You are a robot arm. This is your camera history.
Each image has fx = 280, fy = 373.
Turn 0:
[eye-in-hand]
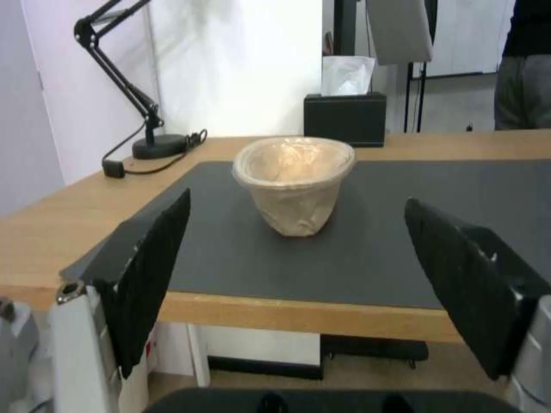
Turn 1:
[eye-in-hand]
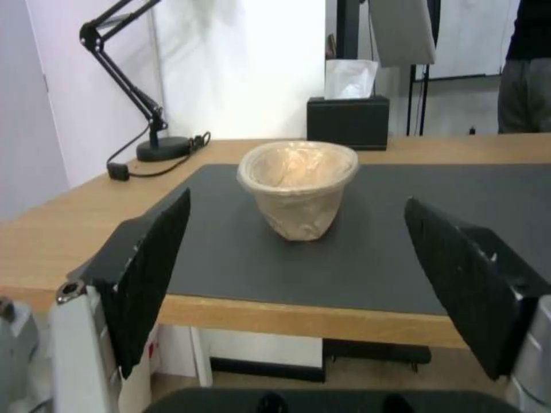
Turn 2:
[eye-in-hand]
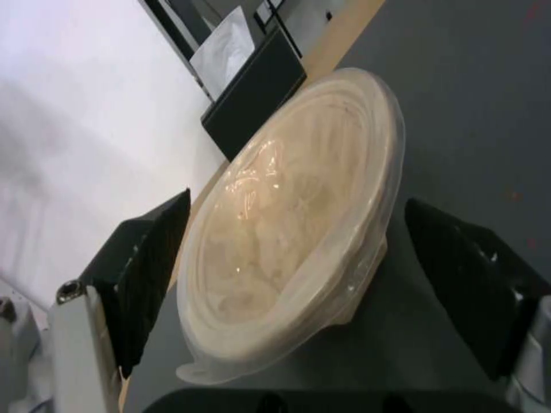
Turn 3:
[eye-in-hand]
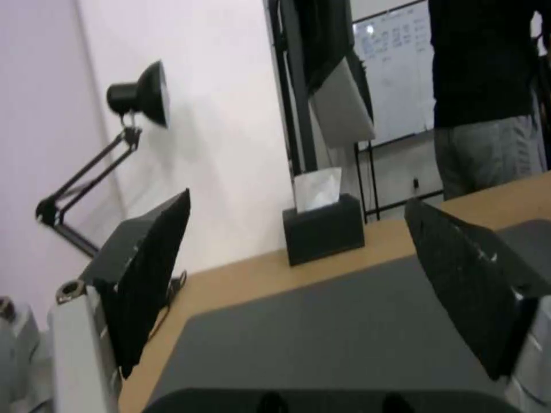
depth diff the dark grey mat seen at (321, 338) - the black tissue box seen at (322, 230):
-27.2 cm
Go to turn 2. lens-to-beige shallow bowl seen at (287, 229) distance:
19.3 cm
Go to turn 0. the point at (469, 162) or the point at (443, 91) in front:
The point at (469, 162)
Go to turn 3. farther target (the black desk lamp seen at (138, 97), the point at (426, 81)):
The point at (426, 81)
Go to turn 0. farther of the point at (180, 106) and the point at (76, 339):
The point at (180, 106)
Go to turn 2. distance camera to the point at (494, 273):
7.6 cm
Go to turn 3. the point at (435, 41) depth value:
120.1 cm
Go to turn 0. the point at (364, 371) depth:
120.0 cm
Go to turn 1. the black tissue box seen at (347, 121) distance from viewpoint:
68.3 cm
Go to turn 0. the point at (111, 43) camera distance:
85.8 cm
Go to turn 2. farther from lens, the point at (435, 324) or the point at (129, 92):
The point at (129, 92)
